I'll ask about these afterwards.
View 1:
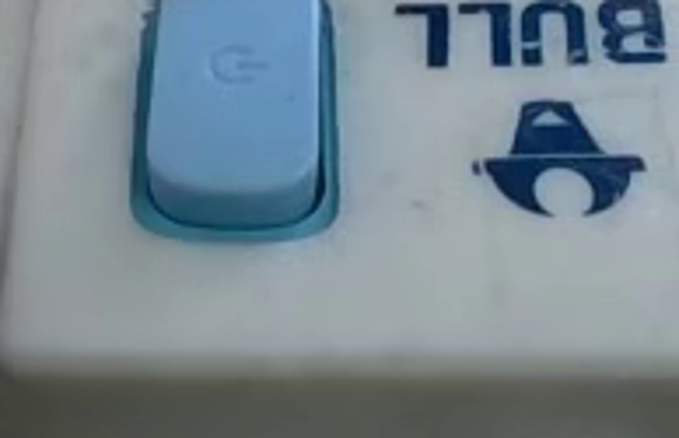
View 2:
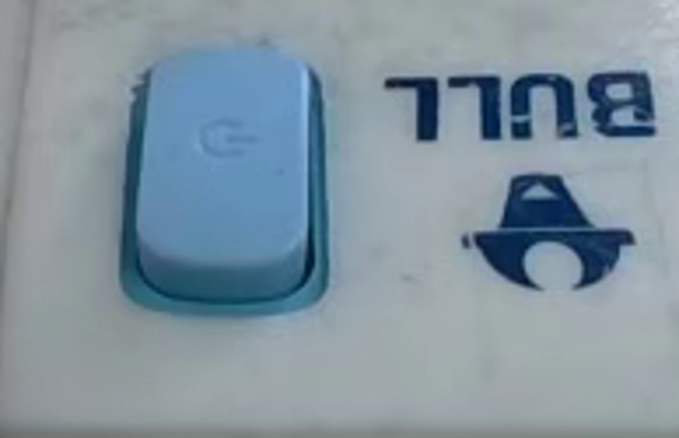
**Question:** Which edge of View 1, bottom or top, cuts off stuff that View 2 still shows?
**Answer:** Top.

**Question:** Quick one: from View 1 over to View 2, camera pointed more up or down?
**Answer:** Up.

